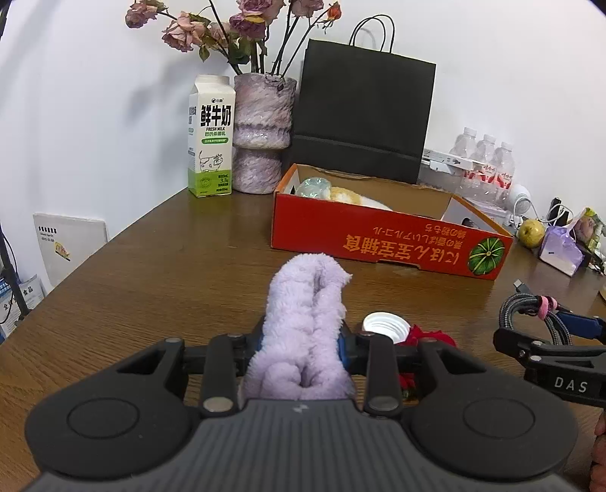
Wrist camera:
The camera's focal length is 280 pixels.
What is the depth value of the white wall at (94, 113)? 569 mm
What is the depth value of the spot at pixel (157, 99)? 565 mm
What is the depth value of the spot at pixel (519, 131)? 542 mm
